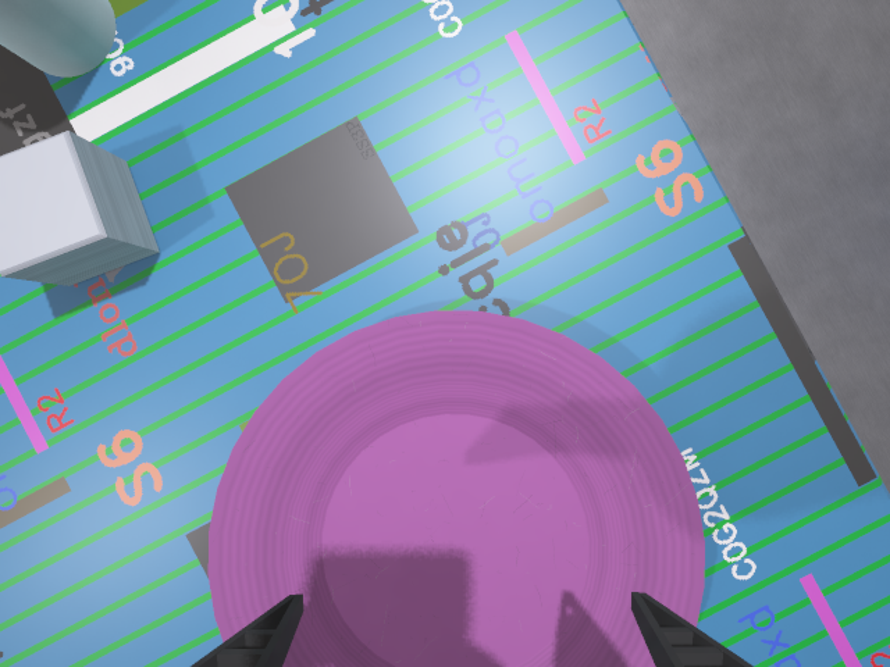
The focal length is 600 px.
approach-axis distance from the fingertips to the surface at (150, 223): 8 centimetres
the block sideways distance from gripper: 12 centimetres left
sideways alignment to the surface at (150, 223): 11 centimetres left
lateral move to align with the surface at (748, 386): 10 centimetres right
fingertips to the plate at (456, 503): 7 centimetres
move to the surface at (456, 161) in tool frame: 0 centimetres left; 11 centimetres up; 9 centimetres forward
